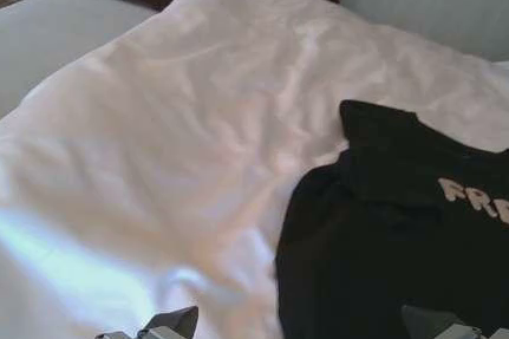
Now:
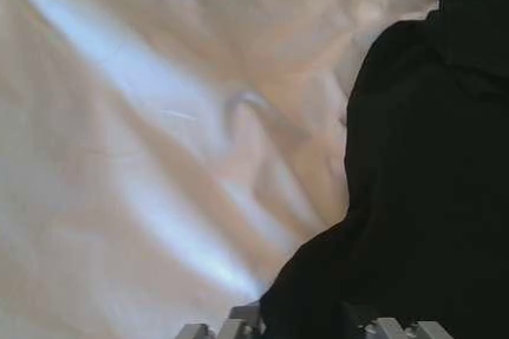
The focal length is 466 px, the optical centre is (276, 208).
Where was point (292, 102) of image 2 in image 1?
[223, 264]
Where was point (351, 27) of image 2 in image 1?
[272, 178]
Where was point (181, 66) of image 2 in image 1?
[114, 254]
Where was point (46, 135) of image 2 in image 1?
out of view
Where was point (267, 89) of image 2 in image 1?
[199, 255]
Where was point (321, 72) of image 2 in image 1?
[248, 230]
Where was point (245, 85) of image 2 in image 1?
[176, 259]
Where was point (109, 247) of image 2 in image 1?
out of view
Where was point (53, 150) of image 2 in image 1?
out of view
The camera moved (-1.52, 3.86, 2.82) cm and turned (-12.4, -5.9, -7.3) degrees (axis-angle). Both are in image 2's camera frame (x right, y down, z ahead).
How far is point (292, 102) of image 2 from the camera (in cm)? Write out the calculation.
Match in image 1: (223, 264)
Lens distortion: small
Corrected for the turn = (223, 264) rotated by (12.4, 5.9, 7.3) degrees = (271, 159)
Disparity in y = 159 - 102 = 57 px
Pixels from centre = 159 - 208 = -49 px
Depth = (focal length × move down - pixels from centre × move ahead) / disparity = (466 × 3.86 - (-49) × 2.82) / 57 = (1798.76 - (-138.18)) / 57 = 1936.94 / 57 = 34.0 cm
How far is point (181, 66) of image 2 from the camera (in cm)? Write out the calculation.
Match in image 1: (114, 254)
Lens distortion: small
Corrected for the turn = (114, 254) rotated by (12.4, 5.9, 7.3) degrees = (167, 136)
Disparity in y = 136 - 66 = 70 px
Pixels from centre = 136 - 208 = -72 px
Depth = (focal length × move down - pixels from centre × move ahead) / disparity = (466 × 3.86 - (-72) × 2.82) / 70 = (1798.76 - (-203.04)) / 70 = 2001.8 / 70 = 28.6 cm
